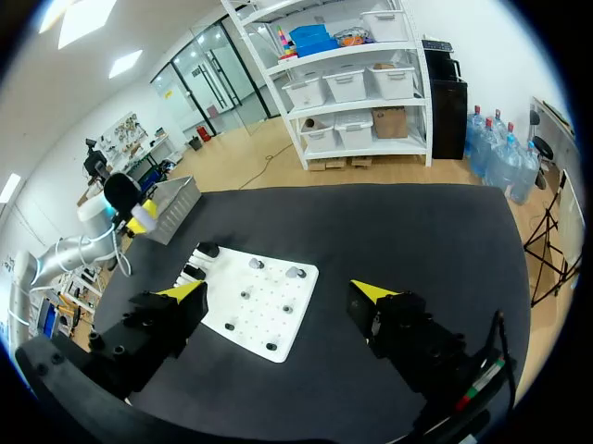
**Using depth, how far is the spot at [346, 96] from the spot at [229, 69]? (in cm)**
roughly 284.2 centimeters

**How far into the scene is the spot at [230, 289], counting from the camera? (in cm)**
roughly 32.2 centimeters

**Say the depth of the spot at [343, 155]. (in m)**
roughly 1.574 meters

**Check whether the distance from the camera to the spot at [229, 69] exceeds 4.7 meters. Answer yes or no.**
no

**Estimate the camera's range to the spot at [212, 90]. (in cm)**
roughly 337.6 centimeters

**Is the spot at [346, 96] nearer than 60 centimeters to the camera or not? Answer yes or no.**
no

